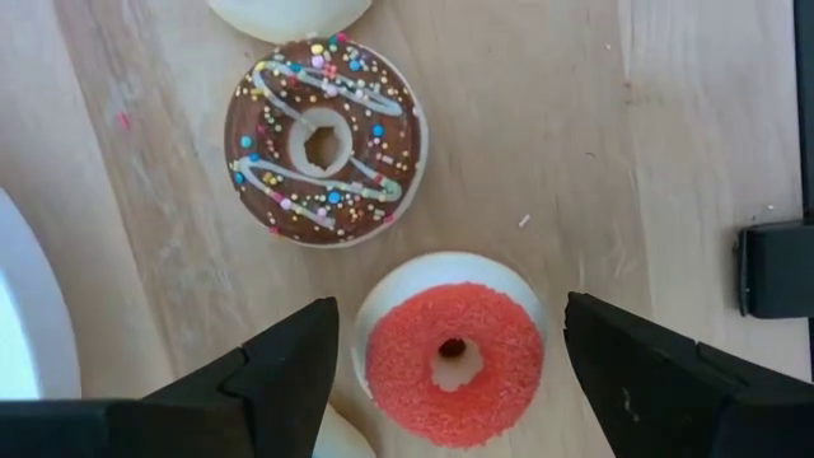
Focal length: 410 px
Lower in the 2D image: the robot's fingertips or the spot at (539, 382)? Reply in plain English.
In the 2D image, the spot at (539, 382) appears lower than the robot's fingertips.
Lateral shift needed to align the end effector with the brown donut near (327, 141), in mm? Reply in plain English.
Laterally, the brown donut near (327, 141) lies away from the gripper tips by 30 millimetres to the left.
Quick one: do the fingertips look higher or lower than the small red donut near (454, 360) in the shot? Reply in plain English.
The fingertips are higher in the shot.
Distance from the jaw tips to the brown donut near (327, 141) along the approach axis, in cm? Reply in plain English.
The axial distance from the jaws to the brown donut near (327, 141) is 0.6 centimetres.
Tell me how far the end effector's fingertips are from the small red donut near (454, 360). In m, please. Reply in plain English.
The straight-line distance between the gripper tips and the small red donut near (454, 360) is 0.015 metres.
